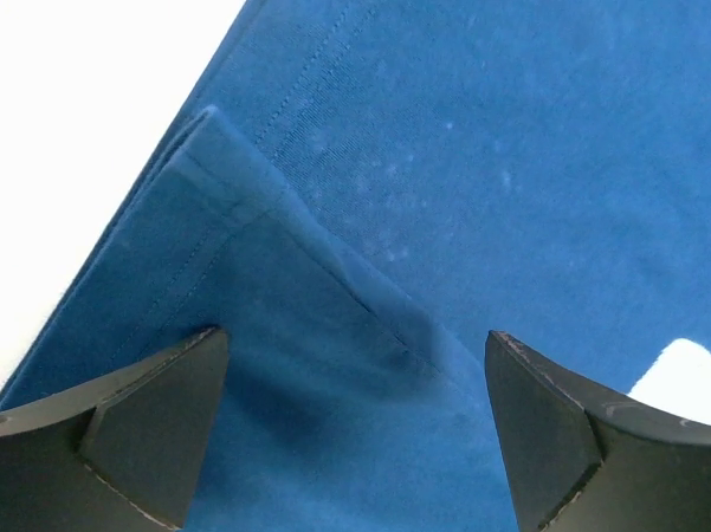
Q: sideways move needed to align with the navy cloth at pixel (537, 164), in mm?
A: About 69 mm to the right.
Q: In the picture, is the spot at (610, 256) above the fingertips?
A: Yes.
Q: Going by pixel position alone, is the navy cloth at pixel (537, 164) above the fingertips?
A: Yes.
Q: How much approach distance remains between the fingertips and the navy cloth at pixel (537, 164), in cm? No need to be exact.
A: Around 7 cm to go.
